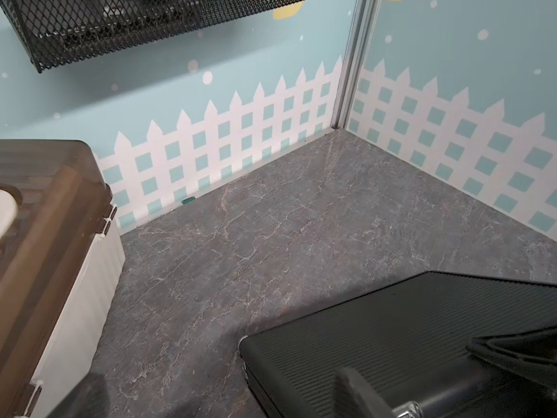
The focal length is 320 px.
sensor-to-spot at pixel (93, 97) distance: 43.2 centimeters.
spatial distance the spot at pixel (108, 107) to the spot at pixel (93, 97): 2.7 centimeters.
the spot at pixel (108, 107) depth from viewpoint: 45.4 centimeters.
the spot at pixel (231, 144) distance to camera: 67.9 centimeters.
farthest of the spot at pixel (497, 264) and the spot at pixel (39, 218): The spot at pixel (497, 264).
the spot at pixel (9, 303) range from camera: 22.4 centimeters.
